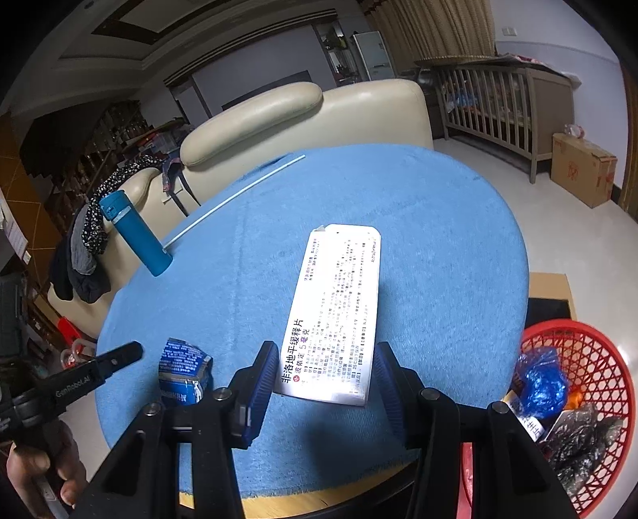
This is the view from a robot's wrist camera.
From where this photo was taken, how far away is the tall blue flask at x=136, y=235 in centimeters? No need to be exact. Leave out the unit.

43

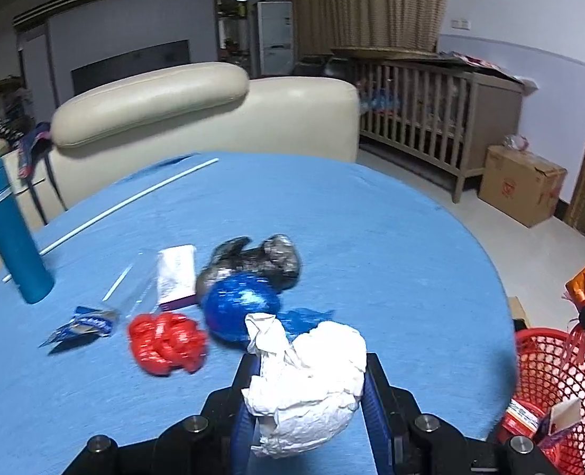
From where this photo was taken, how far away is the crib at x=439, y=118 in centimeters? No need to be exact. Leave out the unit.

184

